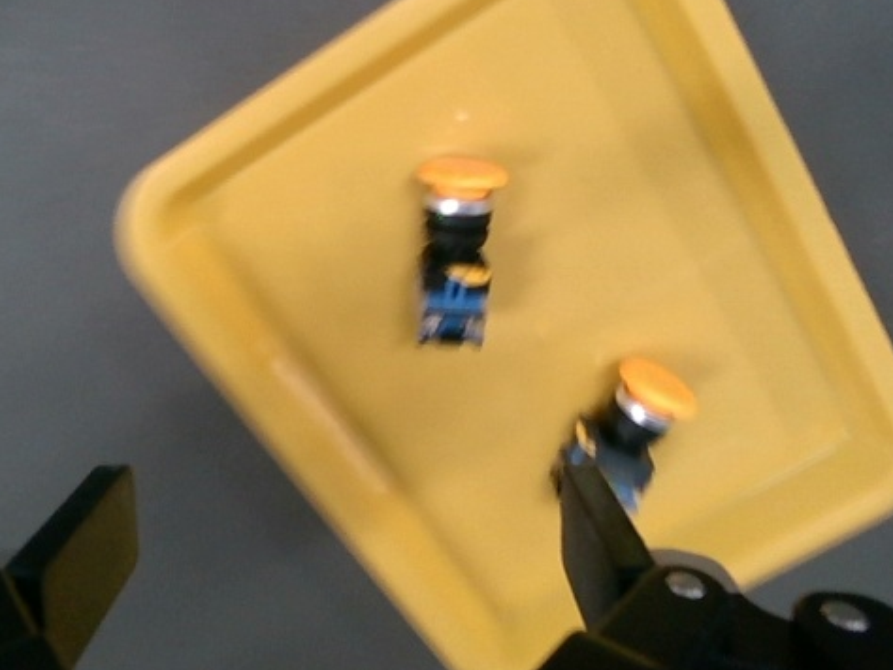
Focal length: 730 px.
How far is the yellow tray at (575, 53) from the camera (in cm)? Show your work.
Real size ≈ 26.8 cm
Edge pixels: (300, 485), (795, 155)
Size in the image = sqrt((795 - 300)^2 + (485 - 155)^2) = 595 px
Depth = focal length * real size / size in the image = 730 * 26.8 / 595 = 32.9 cm
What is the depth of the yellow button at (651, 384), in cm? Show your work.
Real size ≈ 3.8 cm
Edge pixels: (622, 361), (690, 415)
Size in the image = sqrt((690 - 622)^2 + (415 - 361)^2) = 87 px
Depth = focal length * real size / size in the image = 730 * 3.8 / 87 = 31.9 cm
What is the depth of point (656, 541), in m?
0.390
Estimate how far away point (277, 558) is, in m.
0.394
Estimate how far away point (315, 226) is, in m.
0.339
